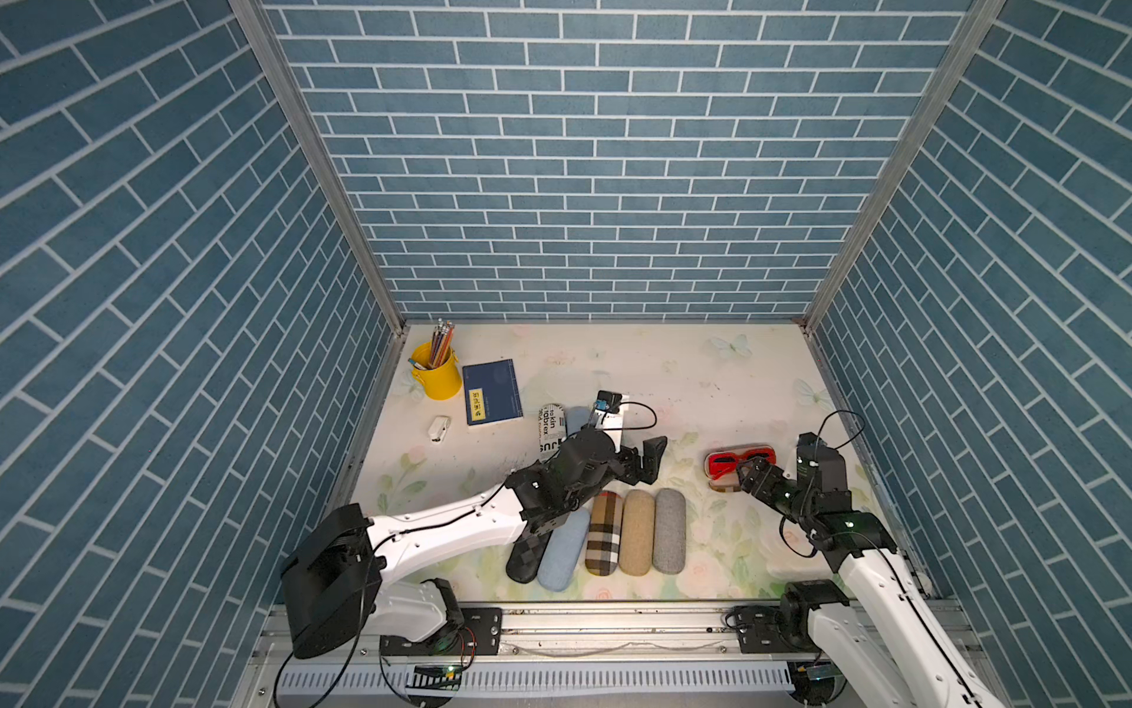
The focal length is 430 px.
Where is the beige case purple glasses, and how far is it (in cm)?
(638, 538), 82.0 cm
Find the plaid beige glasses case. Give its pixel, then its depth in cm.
(604, 536), 82.5 cm
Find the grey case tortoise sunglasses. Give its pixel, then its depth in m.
(670, 504), 0.868 m
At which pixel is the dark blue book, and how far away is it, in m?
(493, 392), 1.075 m
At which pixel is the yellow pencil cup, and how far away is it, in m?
(441, 381), 1.004 m
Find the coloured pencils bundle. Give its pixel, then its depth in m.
(441, 337), 0.981 m
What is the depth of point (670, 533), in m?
0.828
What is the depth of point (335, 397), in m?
0.970
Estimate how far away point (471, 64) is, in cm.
77.6
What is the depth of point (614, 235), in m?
1.050
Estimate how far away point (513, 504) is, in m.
0.552
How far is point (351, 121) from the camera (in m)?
0.848
